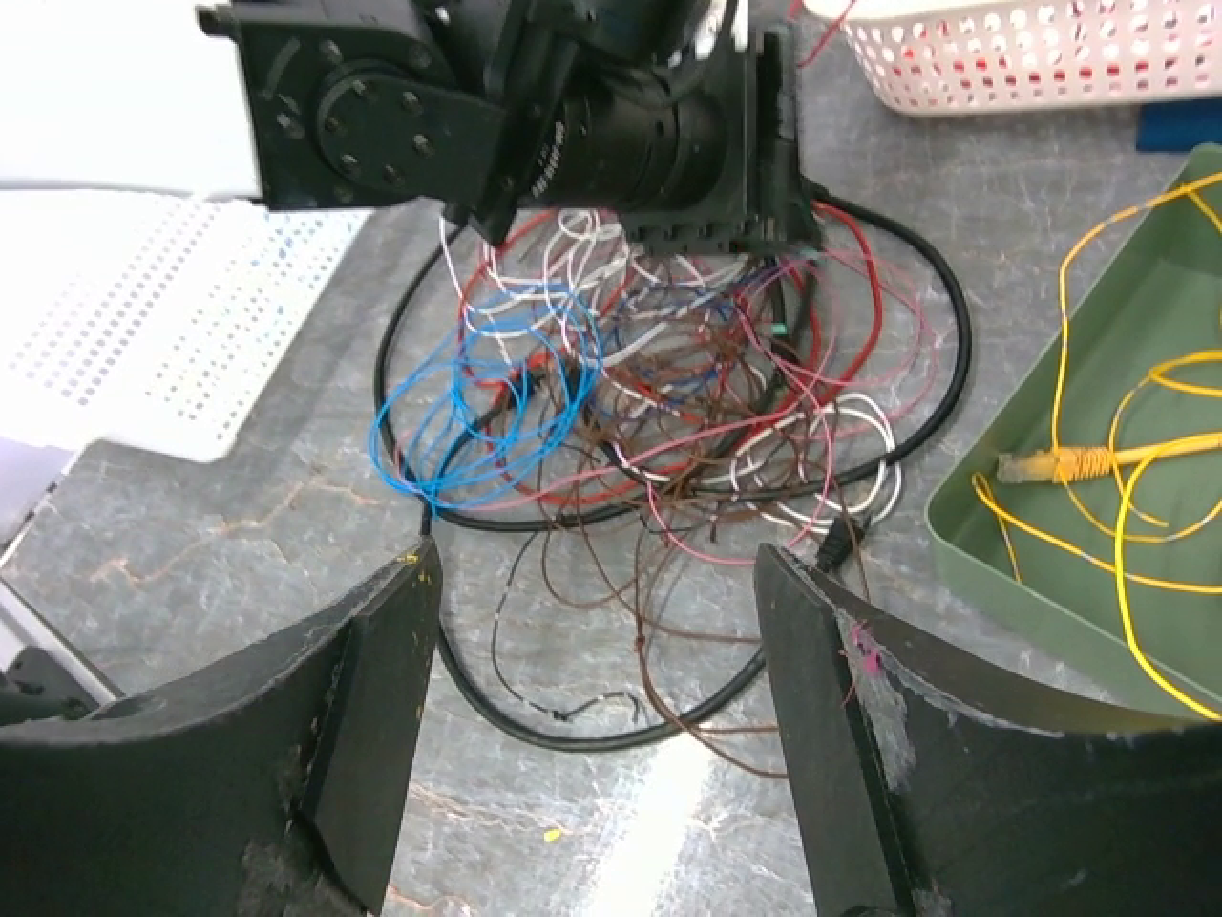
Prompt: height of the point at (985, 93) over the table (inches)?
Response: Its height is 1.5 in.

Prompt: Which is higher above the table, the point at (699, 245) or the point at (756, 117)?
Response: The point at (756, 117) is higher.

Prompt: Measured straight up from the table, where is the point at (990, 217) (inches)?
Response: It's 0.0 in up.

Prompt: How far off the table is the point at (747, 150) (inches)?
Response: It's 4.8 in up.

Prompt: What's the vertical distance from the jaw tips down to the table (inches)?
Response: The drop is 8.3 in.

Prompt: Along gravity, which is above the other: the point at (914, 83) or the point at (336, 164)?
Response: It's the point at (336, 164).

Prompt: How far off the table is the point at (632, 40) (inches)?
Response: Its height is 8.1 in.

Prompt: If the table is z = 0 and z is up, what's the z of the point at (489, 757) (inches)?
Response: Its height is 0.0 in.

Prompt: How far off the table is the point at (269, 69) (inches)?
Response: It's 10.2 in up.

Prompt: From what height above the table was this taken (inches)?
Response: It's 13.3 in up.

